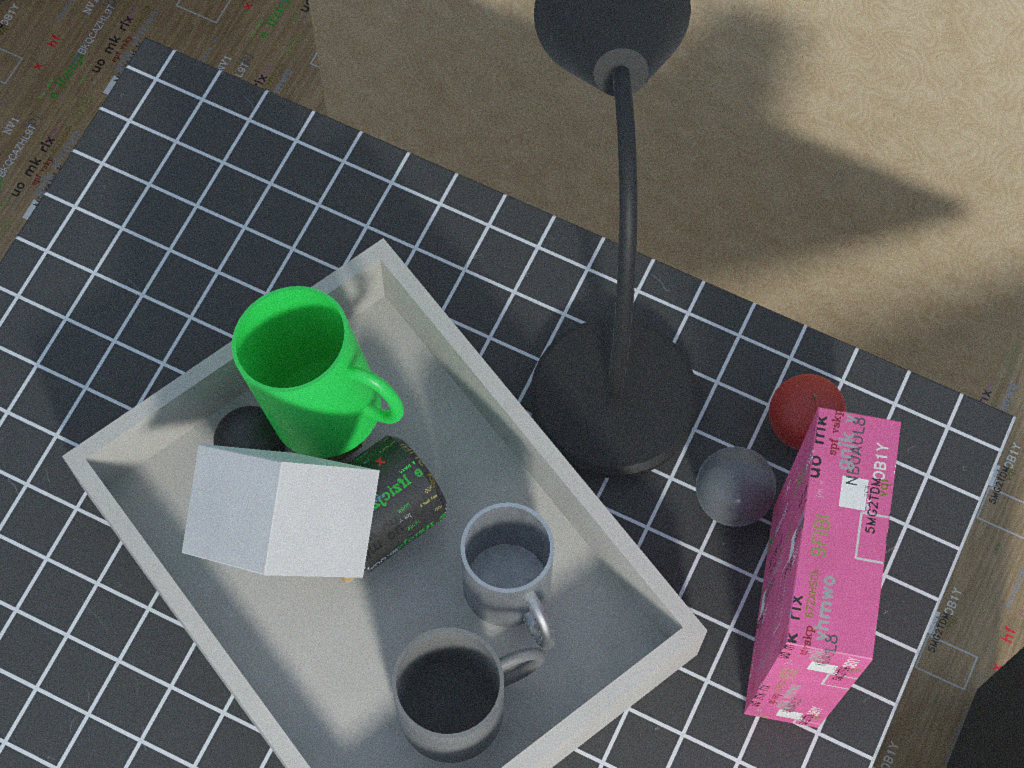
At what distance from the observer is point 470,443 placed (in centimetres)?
151.1

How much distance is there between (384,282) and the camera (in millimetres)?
1528

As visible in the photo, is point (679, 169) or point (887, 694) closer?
point (887, 694)

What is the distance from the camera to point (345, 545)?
1351mm

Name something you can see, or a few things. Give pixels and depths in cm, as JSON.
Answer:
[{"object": "ball", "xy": [735, 486], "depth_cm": 143.9}, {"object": "box", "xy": [824, 569], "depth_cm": 124.6}]

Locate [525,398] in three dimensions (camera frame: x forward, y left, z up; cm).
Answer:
(152.8, -1.1, -1.2)

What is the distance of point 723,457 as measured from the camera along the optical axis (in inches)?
57.19

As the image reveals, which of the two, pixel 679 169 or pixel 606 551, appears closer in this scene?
pixel 606 551

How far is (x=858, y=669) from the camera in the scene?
125.3 centimetres

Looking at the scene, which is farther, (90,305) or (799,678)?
(90,305)

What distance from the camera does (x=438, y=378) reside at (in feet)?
5.023

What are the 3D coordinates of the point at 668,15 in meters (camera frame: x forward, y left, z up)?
(1.399, -0.116, 0.272)

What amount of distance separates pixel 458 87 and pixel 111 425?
2.442ft

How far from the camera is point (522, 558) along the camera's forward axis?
1.472 meters

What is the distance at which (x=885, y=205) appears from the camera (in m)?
1.856

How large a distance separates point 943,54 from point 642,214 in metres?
0.562

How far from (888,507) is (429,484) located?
352 millimetres

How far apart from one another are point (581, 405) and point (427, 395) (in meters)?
0.125
